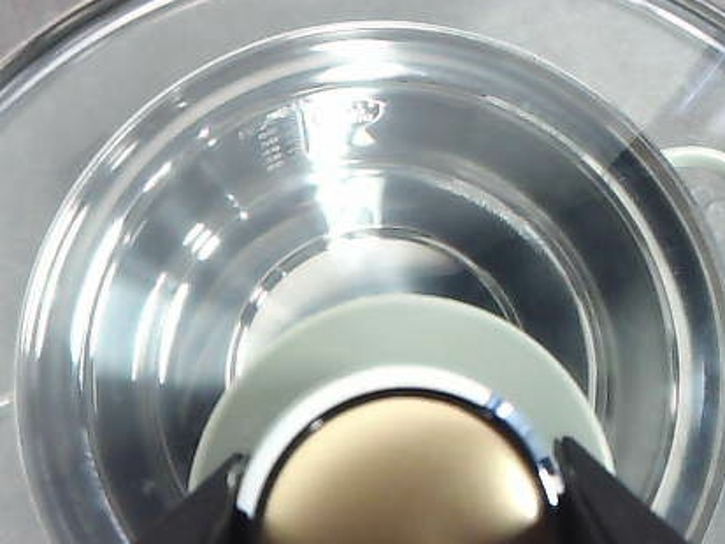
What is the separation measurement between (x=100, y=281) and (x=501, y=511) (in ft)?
0.573

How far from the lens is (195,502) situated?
107 mm

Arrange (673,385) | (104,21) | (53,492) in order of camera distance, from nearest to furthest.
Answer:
1. (104,21)
2. (53,492)
3. (673,385)

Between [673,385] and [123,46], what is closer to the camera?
[123,46]

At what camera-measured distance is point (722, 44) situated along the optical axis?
18.2 cm

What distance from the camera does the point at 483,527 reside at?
105 mm

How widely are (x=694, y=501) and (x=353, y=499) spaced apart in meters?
0.173

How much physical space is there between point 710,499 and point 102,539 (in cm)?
18.4

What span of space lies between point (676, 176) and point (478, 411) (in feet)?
0.494

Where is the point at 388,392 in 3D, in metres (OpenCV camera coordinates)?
(0.004, 0.017, 0.109)

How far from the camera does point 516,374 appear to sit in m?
0.140

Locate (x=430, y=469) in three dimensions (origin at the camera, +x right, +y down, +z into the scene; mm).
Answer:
(9, 27, 107)

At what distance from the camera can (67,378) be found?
253mm

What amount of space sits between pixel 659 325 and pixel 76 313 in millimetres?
195

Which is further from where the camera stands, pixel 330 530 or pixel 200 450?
pixel 200 450

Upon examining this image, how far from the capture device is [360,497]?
0.106 meters

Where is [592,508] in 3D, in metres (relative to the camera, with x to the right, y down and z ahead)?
(0.030, 0.031, 0.102)

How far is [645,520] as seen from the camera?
0.098m

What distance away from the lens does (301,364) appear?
133mm

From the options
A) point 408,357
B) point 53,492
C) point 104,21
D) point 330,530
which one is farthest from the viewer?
point 53,492

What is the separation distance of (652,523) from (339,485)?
4.0 centimetres

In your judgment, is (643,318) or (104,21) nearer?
(104,21)

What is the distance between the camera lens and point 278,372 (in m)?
0.134
